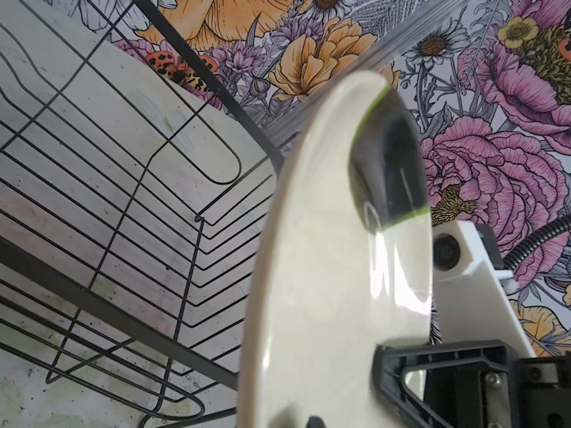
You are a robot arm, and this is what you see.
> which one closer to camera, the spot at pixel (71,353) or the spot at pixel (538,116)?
The spot at pixel (71,353)
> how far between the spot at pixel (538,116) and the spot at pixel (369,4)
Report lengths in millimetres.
373 millimetres
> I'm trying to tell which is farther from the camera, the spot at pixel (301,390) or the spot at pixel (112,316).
The spot at pixel (112,316)
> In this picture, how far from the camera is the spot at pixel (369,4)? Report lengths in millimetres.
728 millimetres
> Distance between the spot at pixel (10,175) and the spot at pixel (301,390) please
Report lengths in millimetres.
352 millimetres
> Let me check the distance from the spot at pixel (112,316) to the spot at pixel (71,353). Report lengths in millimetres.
165 millimetres
